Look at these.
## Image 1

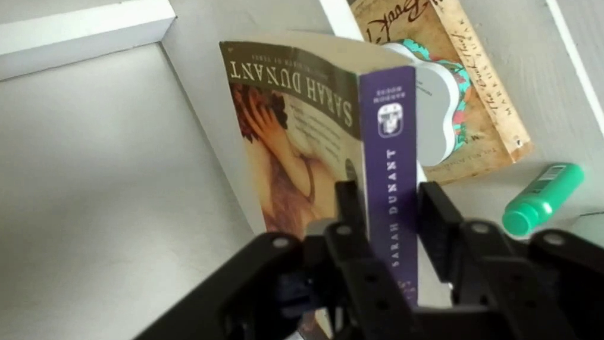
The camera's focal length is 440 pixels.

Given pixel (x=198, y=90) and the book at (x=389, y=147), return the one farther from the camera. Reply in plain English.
Pixel (x=198, y=90) is more distant.
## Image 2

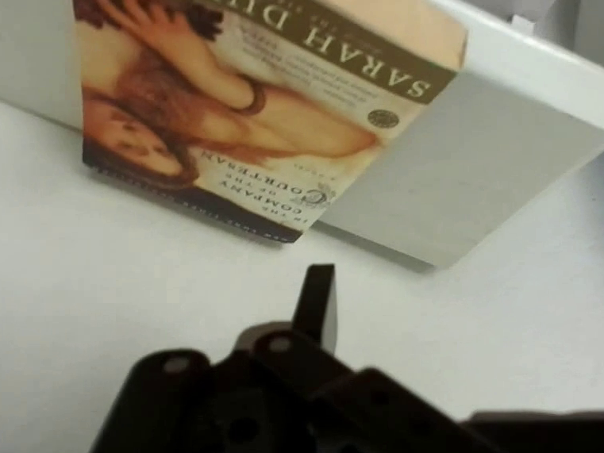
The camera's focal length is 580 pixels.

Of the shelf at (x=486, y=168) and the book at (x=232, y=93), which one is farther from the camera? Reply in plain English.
The shelf, I'd say.
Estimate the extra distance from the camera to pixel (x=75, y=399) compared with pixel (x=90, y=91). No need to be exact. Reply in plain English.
Pixel (x=75, y=399) sits 2 inches further back.
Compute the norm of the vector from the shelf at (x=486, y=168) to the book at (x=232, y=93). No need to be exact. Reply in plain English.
About 5 inches, straight-line.
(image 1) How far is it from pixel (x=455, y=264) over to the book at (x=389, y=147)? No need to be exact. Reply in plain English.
~2 inches
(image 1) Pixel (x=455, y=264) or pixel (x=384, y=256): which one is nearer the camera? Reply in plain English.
Pretty sure it's pixel (x=455, y=264).
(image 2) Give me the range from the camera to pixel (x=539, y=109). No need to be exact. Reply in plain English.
The depth is 9 inches.
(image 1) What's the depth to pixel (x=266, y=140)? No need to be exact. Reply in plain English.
Somewhere near 9 inches.
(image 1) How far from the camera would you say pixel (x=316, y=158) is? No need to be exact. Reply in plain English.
7 inches or so.
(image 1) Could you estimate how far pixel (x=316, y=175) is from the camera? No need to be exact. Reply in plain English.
The camera is 7 inches from pixel (x=316, y=175).
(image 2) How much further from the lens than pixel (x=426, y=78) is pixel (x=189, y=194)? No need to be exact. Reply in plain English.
Close to 5 inches.
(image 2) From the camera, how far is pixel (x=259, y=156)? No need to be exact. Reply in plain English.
11 inches from the camera.
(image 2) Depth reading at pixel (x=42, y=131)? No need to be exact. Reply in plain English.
It's roughly 15 inches from the lens.
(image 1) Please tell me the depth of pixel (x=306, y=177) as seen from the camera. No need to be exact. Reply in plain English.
Its depth is about 8 inches.
